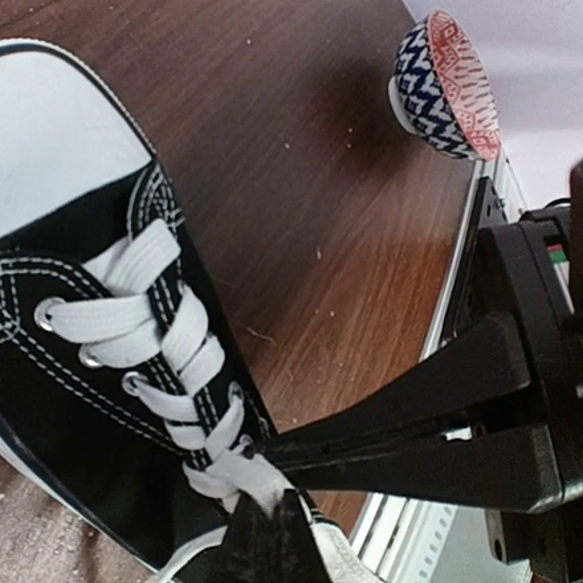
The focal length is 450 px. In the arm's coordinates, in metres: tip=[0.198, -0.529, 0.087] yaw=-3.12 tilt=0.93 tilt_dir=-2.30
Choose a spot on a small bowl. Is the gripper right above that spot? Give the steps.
Small bowl: pixel (440, 92)
Going straight down, the gripper lands at: (196, 483)
Offset right in the image: about 0.153 m
Offset up in the image: about 0.194 m
Image right, in the arm's axes = (cos(yaw), sin(yaw)) = (cos(-3.12), sin(-3.12)) = (-1.000, -0.022)
Image up, in the arm's axes = (-sin(yaw), cos(yaw)) = (0.022, -1.000)
Move = offset right * image right + offset up * image up = 0.153 * (-1.000, -0.022) + 0.194 * (0.022, -1.000) = (-0.149, -0.197) m
New position = tip + move = (0.198, -0.529) + (-0.149, -0.197) = (0.049, -0.726) m
Distance to move = sqrt((-0.149)^2 + (-0.197)^2) = 0.247 m
Lined up (within 0.02 m)? 0.247 >= 0.02, so no
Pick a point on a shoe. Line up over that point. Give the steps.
Shoe: pixel (72, 330)
Going straight down, the gripper lands at: (196, 483)
Offset right in the image: about -0.036 m
Offset up in the image: about 0.041 m
Image right, in the arm's axes = (cos(yaw), sin(yaw)) = (cos(-3.12), sin(-3.12)) = (-1.000, -0.022)
Image up, in the arm's axes = (-sin(yaw), cos(yaw)) = (0.022, -1.000)
Move = offset right * image right + offset up * image up = -0.036 * (-1.000, -0.022) + 0.041 * (0.022, -1.000) = (0.037, -0.040) m
New position = tip + move = (0.198, -0.529) + (0.037, -0.040) = (0.235, -0.569) m
Distance to move = sqrt(0.037^2 + (-0.040)^2) = 0.054 m
Lined up before moving (within 0.02 m)? 0.054 >= 0.02, so no
